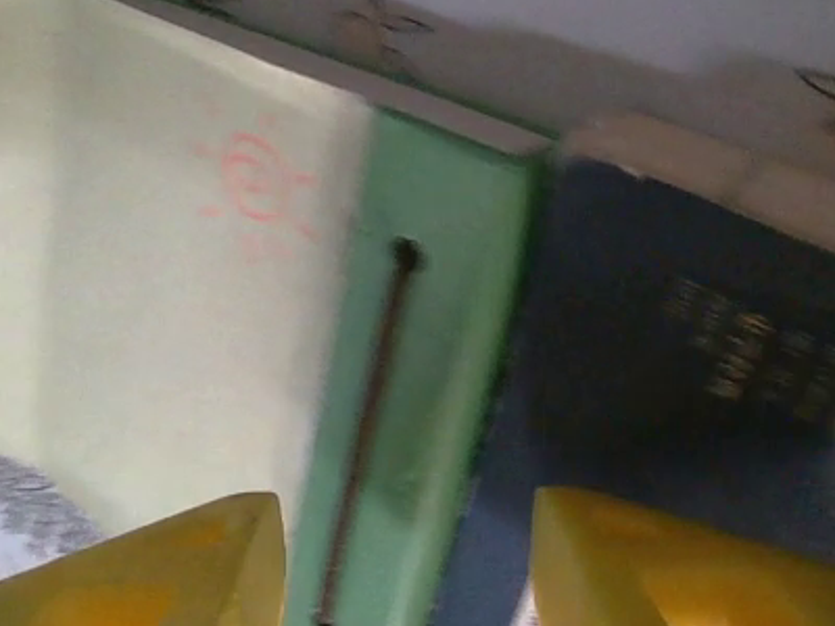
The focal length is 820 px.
whats the distance to the pale green notebook located at (38, 236) from the gripper fingers roughly 7.8 centimeters
